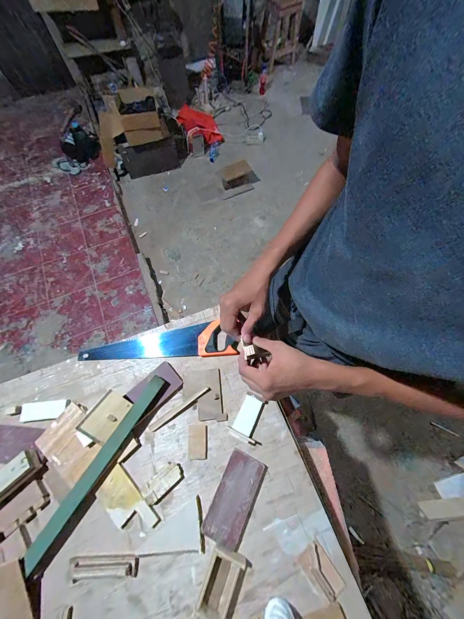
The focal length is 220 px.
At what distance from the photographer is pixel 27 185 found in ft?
6.153

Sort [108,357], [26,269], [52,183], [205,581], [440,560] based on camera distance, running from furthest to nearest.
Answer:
[52,183] > [26,269] > [440,560] > [108,357] > [205,581]

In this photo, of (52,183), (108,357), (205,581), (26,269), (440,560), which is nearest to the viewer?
(205,581)

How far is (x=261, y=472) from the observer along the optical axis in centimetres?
59.2

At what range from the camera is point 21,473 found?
0.561 m

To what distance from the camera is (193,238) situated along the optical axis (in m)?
1.750

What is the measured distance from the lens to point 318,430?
4.394ft

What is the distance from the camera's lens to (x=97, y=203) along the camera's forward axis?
1740 mm

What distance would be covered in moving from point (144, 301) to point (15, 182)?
5.458ft

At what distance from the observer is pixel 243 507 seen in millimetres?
564

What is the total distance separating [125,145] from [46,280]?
1163mm

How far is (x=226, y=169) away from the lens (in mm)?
1824

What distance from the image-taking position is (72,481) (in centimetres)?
59.7

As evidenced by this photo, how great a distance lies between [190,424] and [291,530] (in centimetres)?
35.7

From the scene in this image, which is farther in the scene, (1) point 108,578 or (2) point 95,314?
(2) point 95,314

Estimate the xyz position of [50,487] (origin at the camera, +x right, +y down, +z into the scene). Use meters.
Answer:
(-0.485, 0.474, 0.600)

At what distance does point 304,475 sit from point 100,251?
1.732 meters

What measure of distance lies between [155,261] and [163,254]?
0.302ft

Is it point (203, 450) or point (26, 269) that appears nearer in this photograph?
point (203, 450)

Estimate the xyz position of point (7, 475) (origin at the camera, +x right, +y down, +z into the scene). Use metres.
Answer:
(-0.562, 0.416, 0.563)

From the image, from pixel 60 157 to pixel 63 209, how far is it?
578mm

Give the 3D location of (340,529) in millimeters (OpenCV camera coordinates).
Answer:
(293, 592, 606)

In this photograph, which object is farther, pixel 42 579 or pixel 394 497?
pixel 394 497
